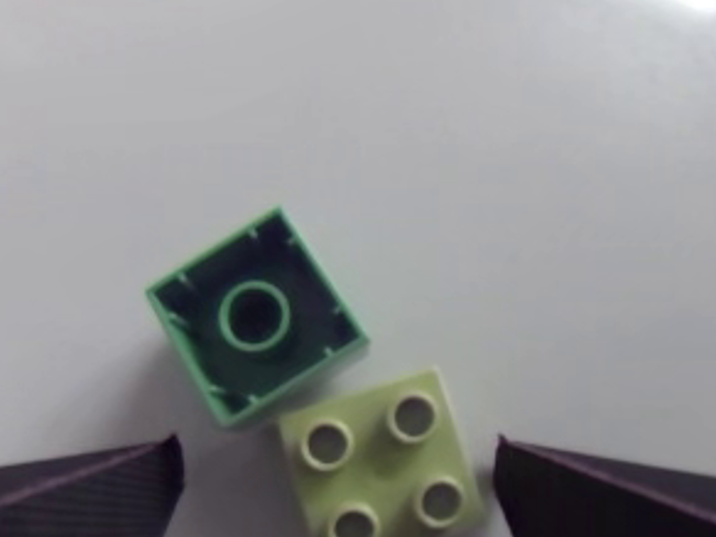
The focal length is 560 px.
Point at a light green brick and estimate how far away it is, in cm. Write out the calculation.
Pixel: (383, 472)
Edge pixels: (297, 499), (461, 441)
Apparent size = √((461 - 297)² + (499 - 441)²) = 174 px
Real size ≈ 3.1 cm
Depth = focal length × real size / apparent size = 560 × 3.1 / 174 = 10.0 cm
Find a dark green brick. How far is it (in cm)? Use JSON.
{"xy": [258, 315], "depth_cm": 10.8}
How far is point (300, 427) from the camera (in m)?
0.099
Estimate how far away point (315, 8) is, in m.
0.145
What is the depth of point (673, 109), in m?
0.134
